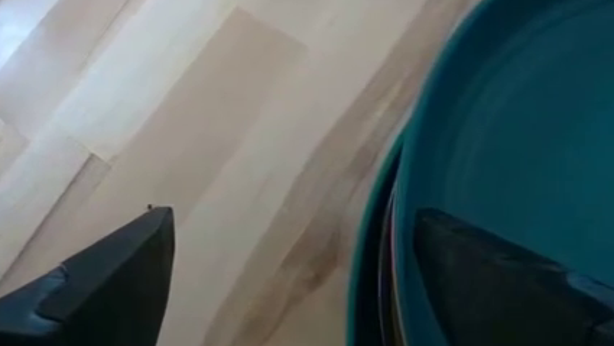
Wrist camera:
Measured from the camera, point (230, 274) sits behind point (608, 158) by 0.043 m.
Relative to the camera, point (460, 229) sits at a depth of 0.097 m.
Along the camera's viewing axis, point (428, 255) is 0.103 m out.
